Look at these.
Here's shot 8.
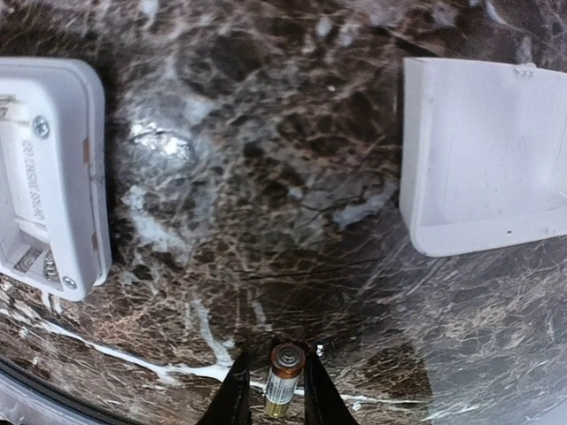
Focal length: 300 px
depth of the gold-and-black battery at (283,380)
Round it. 3 inches
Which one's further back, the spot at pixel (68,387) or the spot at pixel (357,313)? the spot at pixel (68,387)
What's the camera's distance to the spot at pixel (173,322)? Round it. 3 inches
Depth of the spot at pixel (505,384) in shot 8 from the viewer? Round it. 5 inches
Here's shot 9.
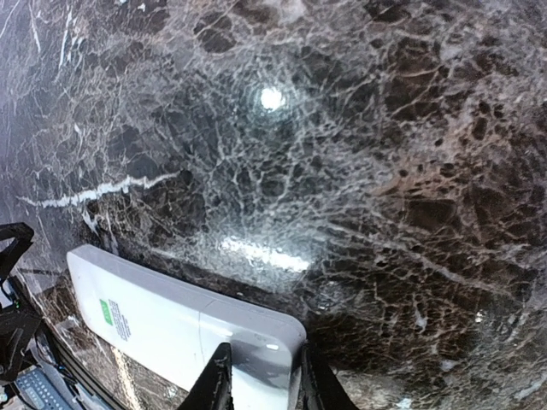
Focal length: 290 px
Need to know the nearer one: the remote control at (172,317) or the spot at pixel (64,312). the remote control at (172,317)
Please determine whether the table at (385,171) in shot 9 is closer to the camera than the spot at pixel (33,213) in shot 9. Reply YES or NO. YES
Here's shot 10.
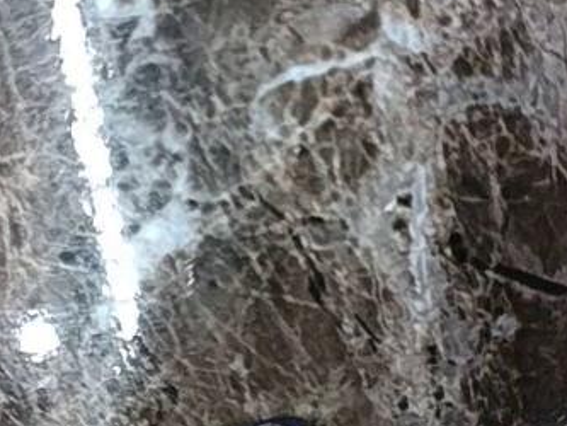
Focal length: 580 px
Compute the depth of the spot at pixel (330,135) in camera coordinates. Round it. 3 inches
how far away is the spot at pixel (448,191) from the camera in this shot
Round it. 4 inches
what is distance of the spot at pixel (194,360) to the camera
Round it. 4 inches
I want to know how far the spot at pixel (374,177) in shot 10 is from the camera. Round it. 4 inches
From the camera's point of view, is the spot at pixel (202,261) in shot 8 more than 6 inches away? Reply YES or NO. NO
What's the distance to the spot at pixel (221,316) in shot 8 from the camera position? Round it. 3 inches
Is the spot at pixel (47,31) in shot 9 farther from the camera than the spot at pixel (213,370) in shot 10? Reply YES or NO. YES
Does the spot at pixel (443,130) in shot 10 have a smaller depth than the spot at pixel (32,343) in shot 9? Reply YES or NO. YES
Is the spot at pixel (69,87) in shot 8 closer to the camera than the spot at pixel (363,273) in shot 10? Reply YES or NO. YES
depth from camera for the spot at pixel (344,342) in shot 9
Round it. 4 inches
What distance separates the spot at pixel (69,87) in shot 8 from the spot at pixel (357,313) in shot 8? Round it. 3 inches
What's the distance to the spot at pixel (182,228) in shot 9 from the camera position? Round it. 4 inches
